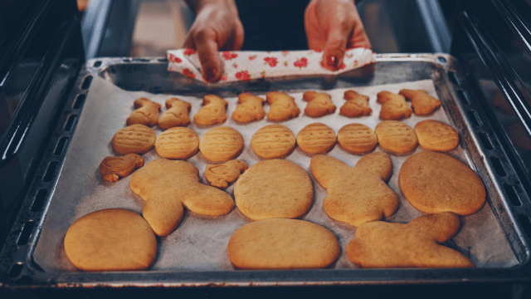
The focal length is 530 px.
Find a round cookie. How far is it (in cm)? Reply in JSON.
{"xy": [282, 245], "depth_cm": 43.5}
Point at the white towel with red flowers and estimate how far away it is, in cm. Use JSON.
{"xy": [265, 63], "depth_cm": 63.6}
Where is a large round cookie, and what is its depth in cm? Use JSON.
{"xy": [110, 242], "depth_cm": 43.9}
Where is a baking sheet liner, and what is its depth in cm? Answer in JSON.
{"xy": [208, 229], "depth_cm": 46.6}
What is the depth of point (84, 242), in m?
0.436
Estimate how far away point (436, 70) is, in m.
0.628
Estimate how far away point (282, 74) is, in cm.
63.5
